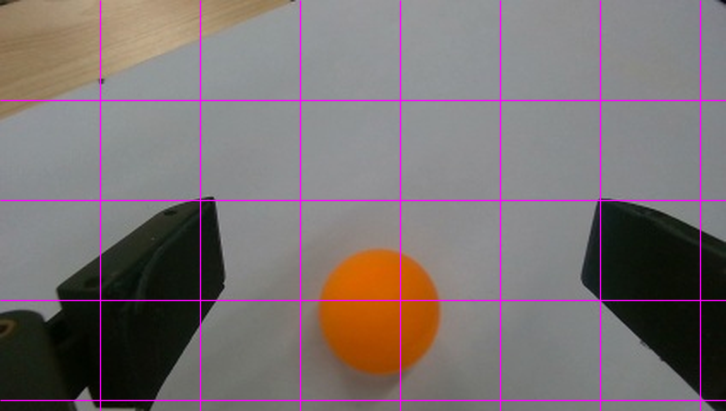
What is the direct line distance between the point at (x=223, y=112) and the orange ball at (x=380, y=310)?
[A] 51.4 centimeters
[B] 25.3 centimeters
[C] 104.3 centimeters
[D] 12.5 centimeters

D

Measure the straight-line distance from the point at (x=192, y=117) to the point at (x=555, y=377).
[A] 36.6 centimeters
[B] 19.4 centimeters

B

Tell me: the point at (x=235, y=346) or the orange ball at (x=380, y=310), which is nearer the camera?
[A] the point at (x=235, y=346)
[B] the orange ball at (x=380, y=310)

B

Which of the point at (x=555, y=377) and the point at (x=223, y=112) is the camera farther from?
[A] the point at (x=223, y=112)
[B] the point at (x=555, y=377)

A

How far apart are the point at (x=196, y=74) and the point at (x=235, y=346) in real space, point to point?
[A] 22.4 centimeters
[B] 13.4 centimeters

B

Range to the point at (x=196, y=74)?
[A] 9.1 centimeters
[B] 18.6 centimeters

B

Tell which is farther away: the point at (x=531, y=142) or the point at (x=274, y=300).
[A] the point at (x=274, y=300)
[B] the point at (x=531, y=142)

B

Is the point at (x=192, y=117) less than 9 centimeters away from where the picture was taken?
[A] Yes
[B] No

B

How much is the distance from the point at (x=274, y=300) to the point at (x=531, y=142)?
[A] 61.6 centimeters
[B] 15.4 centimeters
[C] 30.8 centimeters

B

